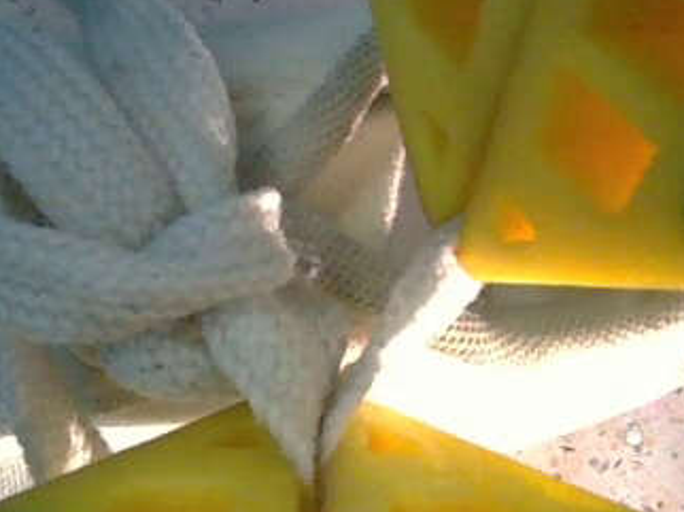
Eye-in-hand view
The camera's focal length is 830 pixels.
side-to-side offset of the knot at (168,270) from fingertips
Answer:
left 1.3 centimeters
